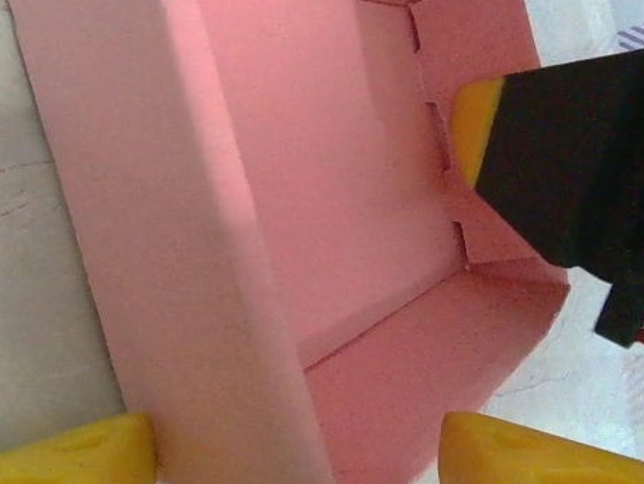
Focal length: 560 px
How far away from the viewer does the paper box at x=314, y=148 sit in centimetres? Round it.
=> ~15 centimetres
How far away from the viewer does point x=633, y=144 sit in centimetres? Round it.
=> ~14 centimetres
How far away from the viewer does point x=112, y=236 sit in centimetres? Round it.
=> ~8 centimetres
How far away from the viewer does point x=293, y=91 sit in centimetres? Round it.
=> ~15 centimetres
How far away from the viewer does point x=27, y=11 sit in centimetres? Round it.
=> ~9 centimetres
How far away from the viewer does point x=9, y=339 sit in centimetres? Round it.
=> ~9 centimetres
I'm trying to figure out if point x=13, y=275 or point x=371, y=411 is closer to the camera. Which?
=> Point x=13, y=275
